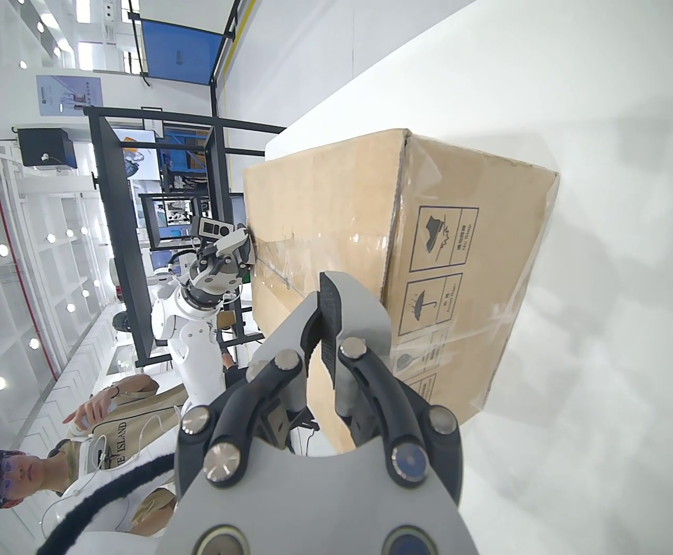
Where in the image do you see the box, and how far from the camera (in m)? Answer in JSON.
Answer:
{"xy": [342, 211], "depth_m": 0.153}

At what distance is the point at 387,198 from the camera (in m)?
0.118

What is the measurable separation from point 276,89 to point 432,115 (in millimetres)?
2159

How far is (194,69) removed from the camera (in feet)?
10.184

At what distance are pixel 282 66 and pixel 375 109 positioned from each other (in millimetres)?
2008

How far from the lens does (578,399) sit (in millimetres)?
186

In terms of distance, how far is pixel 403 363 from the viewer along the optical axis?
0.158 meters

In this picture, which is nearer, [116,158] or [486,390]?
[486,390]

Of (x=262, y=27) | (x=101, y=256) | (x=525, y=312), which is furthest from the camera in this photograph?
(x=101, y=256)

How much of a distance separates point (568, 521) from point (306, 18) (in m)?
2.231

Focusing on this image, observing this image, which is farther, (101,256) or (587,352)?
(101,256)

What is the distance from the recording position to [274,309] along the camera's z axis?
304 millimetres

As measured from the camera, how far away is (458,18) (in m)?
0.211

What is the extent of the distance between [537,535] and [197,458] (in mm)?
352

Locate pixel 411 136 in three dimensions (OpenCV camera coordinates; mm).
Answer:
(36, -61, 104)

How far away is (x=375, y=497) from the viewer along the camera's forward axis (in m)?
0.050

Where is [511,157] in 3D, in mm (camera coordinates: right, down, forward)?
(155, -103, 200)

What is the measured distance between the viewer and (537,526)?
0.721 feet
